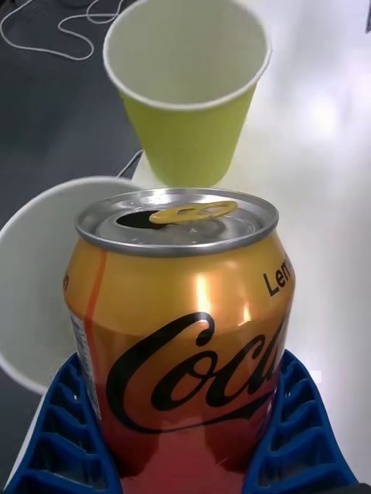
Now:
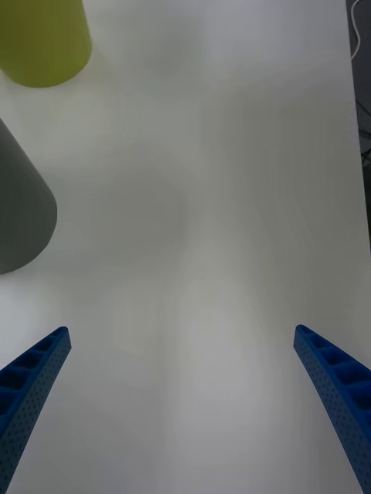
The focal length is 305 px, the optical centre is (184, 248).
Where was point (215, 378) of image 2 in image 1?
out of view
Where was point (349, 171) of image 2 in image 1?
out of view
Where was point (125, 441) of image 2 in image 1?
out of view
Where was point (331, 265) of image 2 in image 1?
out of view
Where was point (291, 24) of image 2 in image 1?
out of view
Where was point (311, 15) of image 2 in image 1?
out of view
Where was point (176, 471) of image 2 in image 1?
out of view
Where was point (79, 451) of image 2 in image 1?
out of view
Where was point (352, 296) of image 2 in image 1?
out of view
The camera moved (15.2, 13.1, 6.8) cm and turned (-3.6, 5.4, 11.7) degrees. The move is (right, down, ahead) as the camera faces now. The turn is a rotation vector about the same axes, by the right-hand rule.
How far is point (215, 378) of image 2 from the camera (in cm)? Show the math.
Same point in image 1: out of view, so can't triangulate
Depth by eye ≈ 36.5 cm
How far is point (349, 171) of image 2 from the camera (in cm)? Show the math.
Same point in image 1: out of view, so can't triangulate
Depth by eye ≈ 45.2 cm
